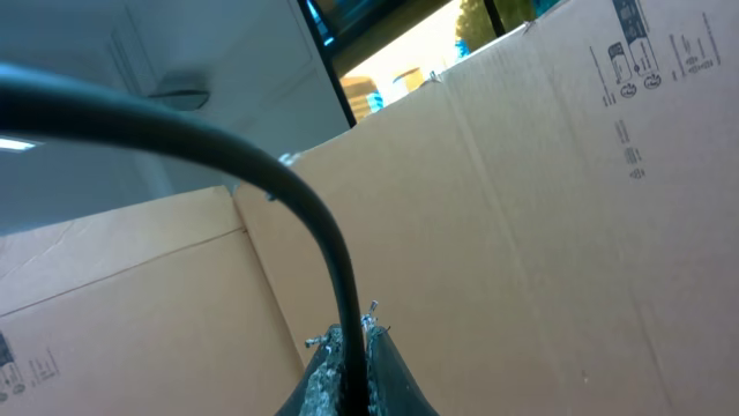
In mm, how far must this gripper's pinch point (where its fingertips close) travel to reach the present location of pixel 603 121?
506

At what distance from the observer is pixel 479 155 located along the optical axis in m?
0.586

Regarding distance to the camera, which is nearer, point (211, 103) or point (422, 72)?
point (422, 72)

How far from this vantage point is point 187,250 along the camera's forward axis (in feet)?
3.246

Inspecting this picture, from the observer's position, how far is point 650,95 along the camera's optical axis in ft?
1.440

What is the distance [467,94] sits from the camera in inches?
22.42

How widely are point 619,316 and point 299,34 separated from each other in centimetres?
299.7

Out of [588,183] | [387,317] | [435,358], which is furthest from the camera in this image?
[387,317]

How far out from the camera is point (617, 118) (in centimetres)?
46.5

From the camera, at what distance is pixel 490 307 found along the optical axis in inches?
25.47

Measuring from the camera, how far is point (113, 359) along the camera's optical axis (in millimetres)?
795

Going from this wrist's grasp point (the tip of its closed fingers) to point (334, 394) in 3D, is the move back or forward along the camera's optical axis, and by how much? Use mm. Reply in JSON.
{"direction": "back", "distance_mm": 35}

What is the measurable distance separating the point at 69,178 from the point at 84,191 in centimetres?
14.5

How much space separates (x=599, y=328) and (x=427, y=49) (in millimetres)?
2418

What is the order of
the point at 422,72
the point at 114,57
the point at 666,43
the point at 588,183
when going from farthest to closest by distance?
the point at 114,57
the point at 422,72
the point at 588,183
the point at 666,43

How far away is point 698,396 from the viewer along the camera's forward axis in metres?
0.499

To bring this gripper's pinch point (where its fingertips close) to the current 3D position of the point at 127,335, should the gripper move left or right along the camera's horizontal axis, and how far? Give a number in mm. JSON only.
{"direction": "left", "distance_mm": 531}

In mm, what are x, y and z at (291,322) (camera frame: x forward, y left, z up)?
(1048, 209, -327)

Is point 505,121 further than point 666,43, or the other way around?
point 505,121

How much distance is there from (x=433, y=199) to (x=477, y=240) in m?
0.102

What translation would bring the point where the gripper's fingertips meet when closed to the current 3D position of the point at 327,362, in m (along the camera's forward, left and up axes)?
(-0.024, 0.007, 0.005)

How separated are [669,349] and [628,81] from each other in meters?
0.361

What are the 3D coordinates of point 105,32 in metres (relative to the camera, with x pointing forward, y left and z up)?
(3.322, 2.334, 1.551)

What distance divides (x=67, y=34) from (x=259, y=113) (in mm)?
1709

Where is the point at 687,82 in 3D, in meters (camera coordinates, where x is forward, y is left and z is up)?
(0.417, -0.361, 0.139)

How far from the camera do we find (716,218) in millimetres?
436

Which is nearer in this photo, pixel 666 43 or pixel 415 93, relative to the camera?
pixel 666 43
